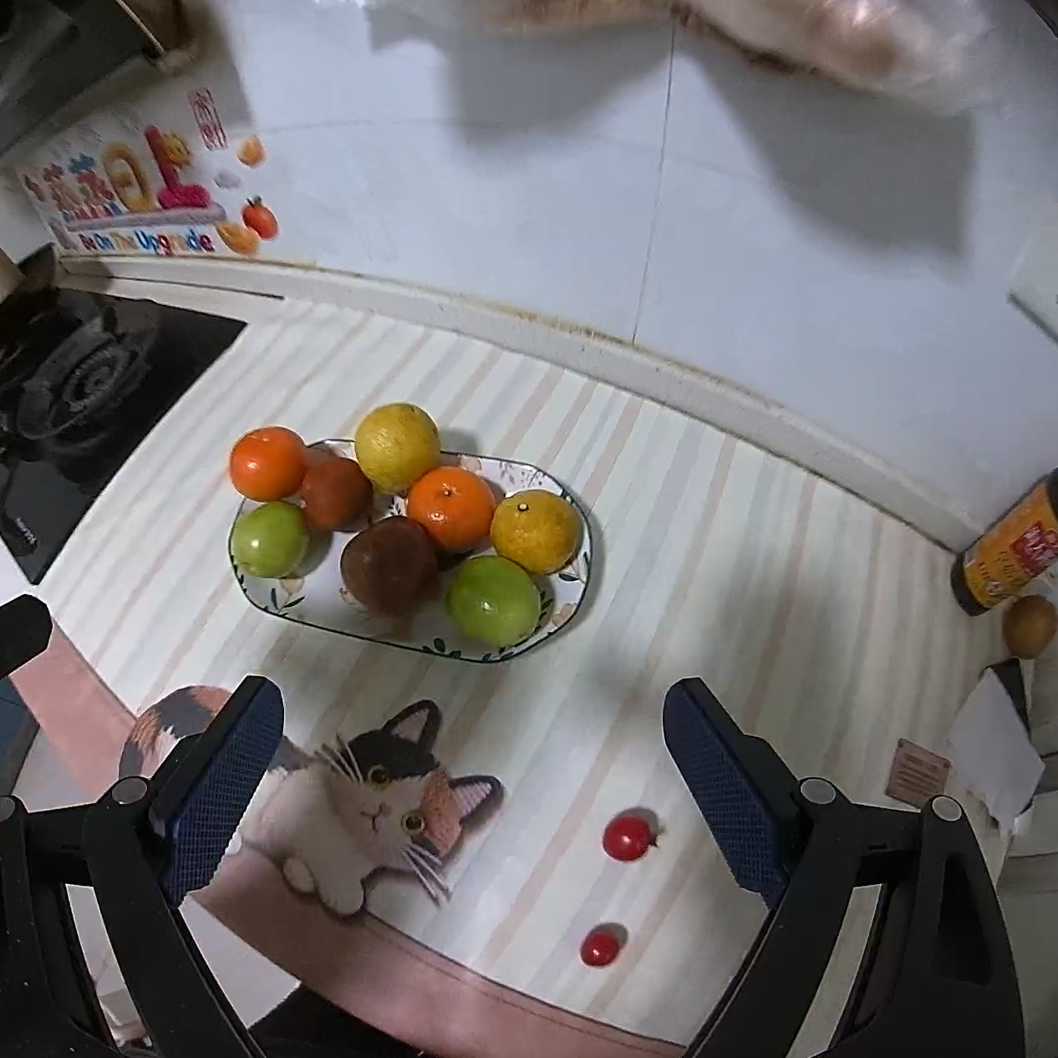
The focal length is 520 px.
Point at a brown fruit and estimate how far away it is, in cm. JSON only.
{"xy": [389, 563], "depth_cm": 31.9}
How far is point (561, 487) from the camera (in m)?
0.375
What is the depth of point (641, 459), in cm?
41.8
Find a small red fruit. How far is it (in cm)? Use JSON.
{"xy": [630, 835], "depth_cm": 26.6}
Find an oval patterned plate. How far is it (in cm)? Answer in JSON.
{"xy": [314, 597], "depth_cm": 37.0}
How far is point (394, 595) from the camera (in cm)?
32.3
